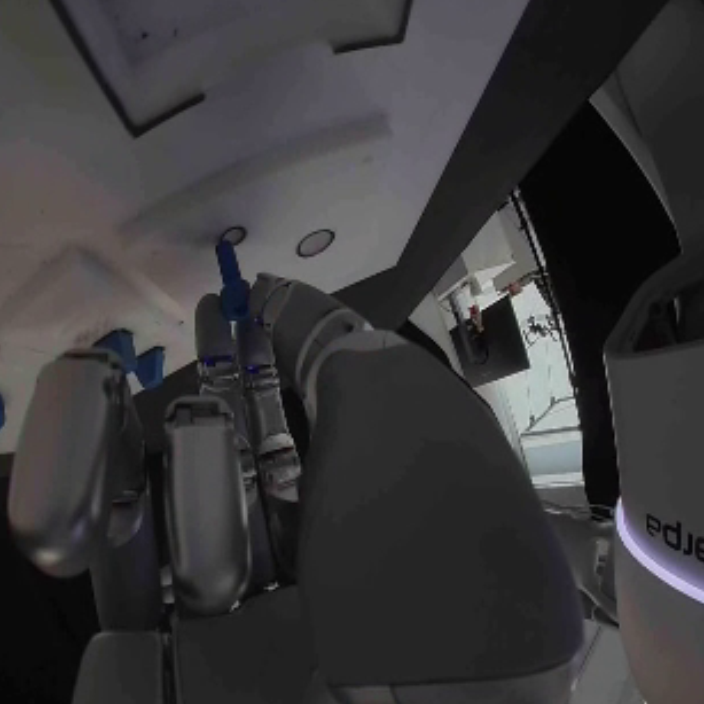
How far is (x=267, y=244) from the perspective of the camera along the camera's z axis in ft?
0.471

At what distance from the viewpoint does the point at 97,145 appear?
6.1 cm

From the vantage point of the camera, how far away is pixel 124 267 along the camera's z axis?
10.5 centimetres

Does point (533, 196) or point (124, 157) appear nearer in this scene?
point (124, 157)

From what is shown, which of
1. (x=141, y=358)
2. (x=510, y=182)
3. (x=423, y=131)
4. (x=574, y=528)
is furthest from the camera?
(x=574, y=528)

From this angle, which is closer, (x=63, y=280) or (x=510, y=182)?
(x=63, y=280)

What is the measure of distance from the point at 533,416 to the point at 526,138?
14.473ft

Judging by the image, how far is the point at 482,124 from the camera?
144mm

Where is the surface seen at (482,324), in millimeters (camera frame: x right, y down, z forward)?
(780, -143, 1767)

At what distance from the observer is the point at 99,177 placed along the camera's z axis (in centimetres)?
6.9

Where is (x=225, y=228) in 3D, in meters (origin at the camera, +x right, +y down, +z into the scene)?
(-0.051, -0.042, 0.118)

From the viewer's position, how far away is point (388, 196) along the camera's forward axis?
16.9 cm

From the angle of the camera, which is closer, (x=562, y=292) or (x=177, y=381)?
(x=177, y=381)

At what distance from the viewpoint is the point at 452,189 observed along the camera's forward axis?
199mm

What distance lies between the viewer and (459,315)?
1.784 m

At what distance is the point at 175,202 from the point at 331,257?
0.114 metres

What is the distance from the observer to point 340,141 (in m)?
0.110

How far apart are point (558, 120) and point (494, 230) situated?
5.666 feet

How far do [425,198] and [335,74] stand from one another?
0.388ft

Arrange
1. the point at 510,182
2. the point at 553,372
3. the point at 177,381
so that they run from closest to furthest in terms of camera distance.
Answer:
the point at 510,182, the point at 177,381, the point at 553,372

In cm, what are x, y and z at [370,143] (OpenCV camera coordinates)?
(0.8, -6.8, 11.7)

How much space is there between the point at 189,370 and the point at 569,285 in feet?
4.245

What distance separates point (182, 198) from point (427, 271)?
307 mm
